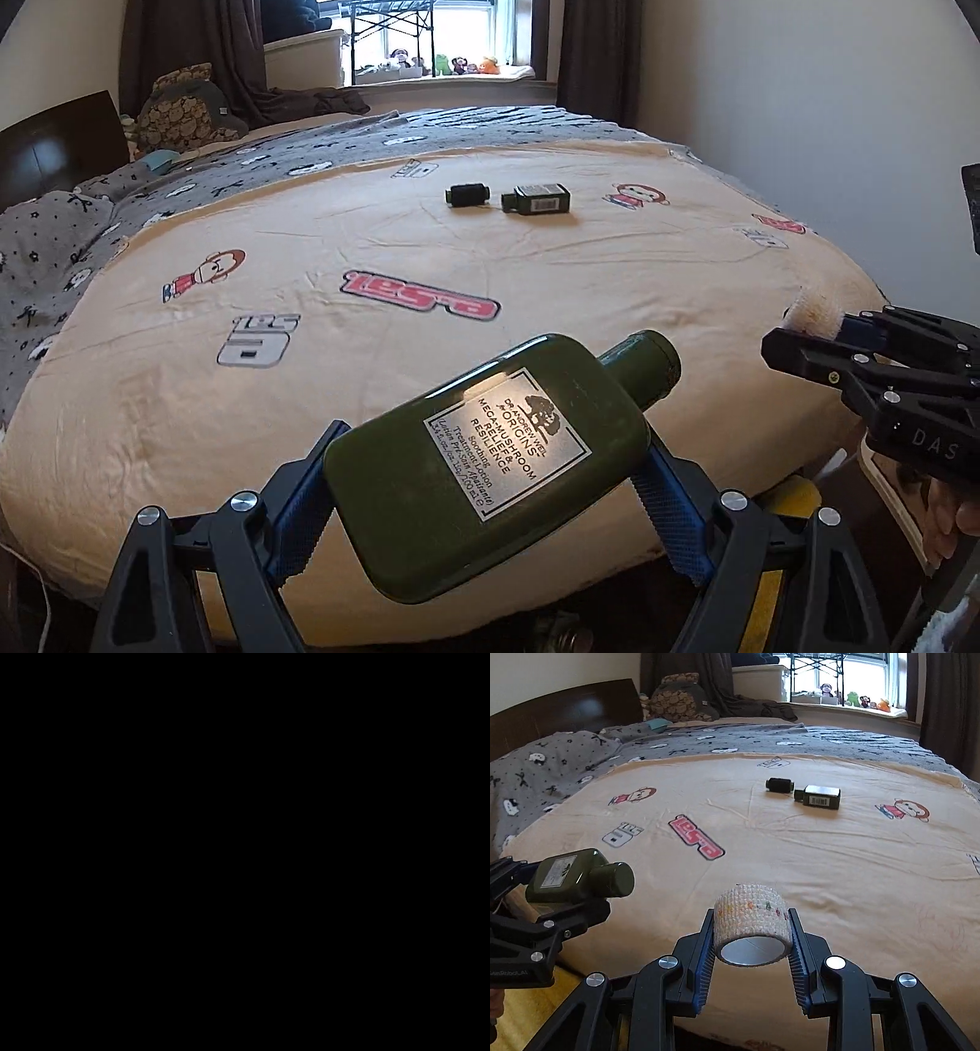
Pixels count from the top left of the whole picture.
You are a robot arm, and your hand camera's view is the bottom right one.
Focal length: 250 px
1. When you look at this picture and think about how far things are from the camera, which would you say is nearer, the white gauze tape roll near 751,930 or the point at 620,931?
The white gauze tape roll near 751,930.
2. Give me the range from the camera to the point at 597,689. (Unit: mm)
1235 mm.
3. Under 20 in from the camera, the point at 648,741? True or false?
False.
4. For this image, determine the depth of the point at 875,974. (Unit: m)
0.163 m.
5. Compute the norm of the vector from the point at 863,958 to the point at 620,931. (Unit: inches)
9.6 in.
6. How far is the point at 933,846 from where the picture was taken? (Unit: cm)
28.4 cm.
